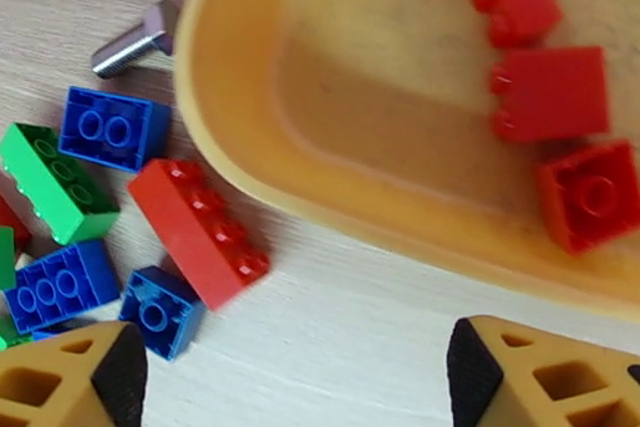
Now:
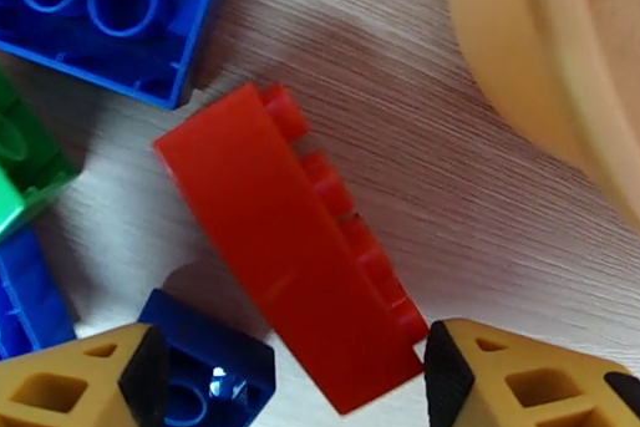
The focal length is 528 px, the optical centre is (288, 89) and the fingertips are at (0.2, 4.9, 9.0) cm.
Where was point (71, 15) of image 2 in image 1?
[100, 140]
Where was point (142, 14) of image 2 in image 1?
[125, 136]
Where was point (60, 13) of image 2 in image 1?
[96, 139]
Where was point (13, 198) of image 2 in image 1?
[81, 218]
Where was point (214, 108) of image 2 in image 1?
[144, 170]
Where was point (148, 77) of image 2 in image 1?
[129, 161]
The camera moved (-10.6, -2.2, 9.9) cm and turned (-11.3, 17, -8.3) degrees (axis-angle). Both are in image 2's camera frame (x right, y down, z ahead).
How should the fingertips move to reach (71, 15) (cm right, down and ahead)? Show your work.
Match in image 1: (100, 140)
Lens distortion: small
Without the rotation = (100, 140) rotated by (11.3, -17, 8.3) degrees = (-104, -11)
Disparity in x = -104 - 71 = -175 px
Pixels from centre = -104 - 288 = -392 px
Depth = (focal length * move right - pixels from centre * move ahead) / disparity = (528 * (-10.6) - (-392) * 9.9) / (-175) = (-5596.8 - (-3880.8)) / (-175) = -1716 / (-175) = 9.8 cm
Right of the camera ≈ -4.4 cm
Down from the camera ≈ -1.5 cm
Offset = (right, down, depth) - fingertips = (-4.4, -1.5, 9.8) - (0.2, 4.9, 9.0) = (-4.6, -6.4, 0.8) cm
Would the fingertips close on that exact spot? no
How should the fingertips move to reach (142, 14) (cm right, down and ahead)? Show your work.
Match in image 1: (125, 136)
Lens distortion: small
Without the rotation = (125, 136) rotated by (11.3, -17, 8.3) degrees = (-70, -11)
Disparity in x = -70 - 142 = -212 px
Pixels from centre = -70 - 288 = -358 px
Depth = (focal length * move right - pixels from centre * move ahead) / disparity = (528 * (-10.6) - (-358) * 9.9) / (-212) = (-5596.8 - (-3544.2)) / (-212) = -2052.6 / (-212) = 9.7 cm
Right of the camera = (x - centre x) * depth / focal length = (142 - 288) * 9.7 / 528 = -2.7 cm
Down from the camera = (y - centre y) * depth / focal length = (14 - 89) * 9.7 / 528 = -1.4 cm
Offset = (right, down, depth) - fingertips = (-2.7, -1.4, 9.7) - (0.2, 4.9, 9.0) = (-2.9, -6.3, 0.7) cm
Would the fingertips close on that exact spot? no
